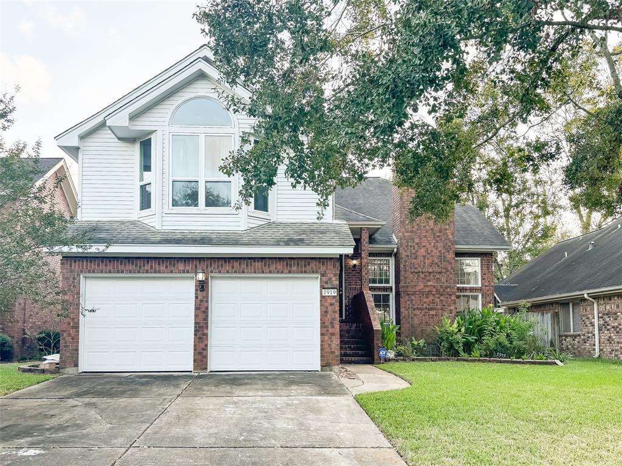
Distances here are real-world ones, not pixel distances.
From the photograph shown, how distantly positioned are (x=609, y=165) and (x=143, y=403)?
9.36m

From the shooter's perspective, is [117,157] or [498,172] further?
[117,157]

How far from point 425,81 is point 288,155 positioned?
2.53 meters

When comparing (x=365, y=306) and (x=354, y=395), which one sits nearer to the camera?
(x=354, y=395)

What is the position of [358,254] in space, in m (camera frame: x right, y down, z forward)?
(1.52, 0.69, 16.75)

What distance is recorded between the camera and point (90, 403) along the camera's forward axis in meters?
8.24

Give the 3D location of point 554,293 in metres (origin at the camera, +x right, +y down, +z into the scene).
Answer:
(9.24, 2.31, 19.88)

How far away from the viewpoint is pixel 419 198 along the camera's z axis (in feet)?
30.8

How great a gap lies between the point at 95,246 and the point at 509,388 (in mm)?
8728

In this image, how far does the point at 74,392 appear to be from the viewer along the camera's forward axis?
9.18 metres

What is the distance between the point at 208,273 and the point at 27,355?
8.98 meters

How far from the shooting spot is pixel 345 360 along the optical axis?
1407 cm

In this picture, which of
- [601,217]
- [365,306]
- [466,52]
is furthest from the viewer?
[601,217]

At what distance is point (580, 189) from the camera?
11.5 meters

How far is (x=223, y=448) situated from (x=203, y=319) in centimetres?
589

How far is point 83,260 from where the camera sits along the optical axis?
11547 mm

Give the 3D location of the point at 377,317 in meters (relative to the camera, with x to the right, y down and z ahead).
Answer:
(1.81, 2.29, 14.29)

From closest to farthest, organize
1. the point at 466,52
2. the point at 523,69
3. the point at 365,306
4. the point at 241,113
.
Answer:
the point at 466,52, the point at 523,69, the point at 241,113, the point at 365,306

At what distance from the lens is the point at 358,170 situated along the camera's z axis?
9312mm

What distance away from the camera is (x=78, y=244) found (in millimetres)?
9797

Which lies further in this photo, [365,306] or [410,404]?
[365,306]

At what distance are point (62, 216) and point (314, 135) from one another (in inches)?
198

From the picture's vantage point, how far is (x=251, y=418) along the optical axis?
727cm
